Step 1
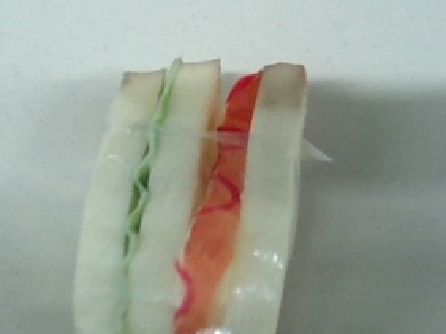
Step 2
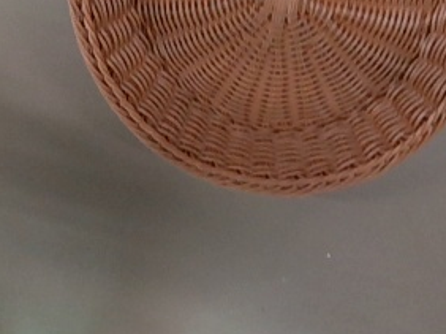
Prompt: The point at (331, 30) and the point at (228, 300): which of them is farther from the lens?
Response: point at (228, 300)

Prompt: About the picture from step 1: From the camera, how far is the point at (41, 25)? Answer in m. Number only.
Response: 0.193

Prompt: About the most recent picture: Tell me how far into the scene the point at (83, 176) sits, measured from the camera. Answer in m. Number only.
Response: 0.557

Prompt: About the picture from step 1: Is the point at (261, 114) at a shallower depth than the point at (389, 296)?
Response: yes

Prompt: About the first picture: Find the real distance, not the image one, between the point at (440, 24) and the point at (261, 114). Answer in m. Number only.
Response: 0.081

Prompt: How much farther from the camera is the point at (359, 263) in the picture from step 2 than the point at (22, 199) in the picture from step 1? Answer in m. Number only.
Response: 0.347

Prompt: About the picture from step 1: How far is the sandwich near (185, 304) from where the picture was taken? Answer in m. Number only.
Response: 0.120

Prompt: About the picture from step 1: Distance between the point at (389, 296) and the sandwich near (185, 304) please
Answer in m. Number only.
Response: 0.113

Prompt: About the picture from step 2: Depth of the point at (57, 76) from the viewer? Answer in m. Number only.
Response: 0.518

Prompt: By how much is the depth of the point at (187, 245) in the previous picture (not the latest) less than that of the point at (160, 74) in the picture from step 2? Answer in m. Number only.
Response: 0.362

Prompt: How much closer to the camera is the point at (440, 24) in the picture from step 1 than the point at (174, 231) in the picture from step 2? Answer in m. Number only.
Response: 0.383

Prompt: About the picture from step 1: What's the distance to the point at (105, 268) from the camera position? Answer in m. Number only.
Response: 0.124

